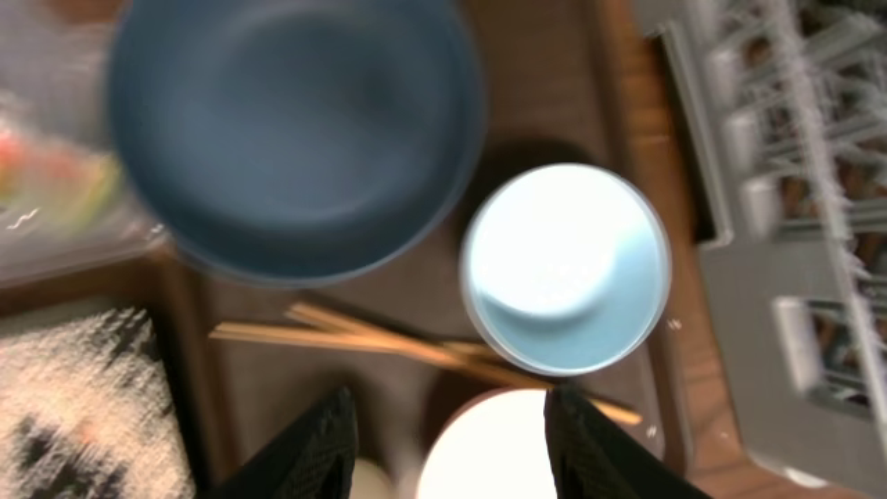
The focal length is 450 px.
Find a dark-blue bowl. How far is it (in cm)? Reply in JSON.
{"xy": [297, 106], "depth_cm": 29.1}
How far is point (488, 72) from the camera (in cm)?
30.7
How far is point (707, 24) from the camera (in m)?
0.268
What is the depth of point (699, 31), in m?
0.274
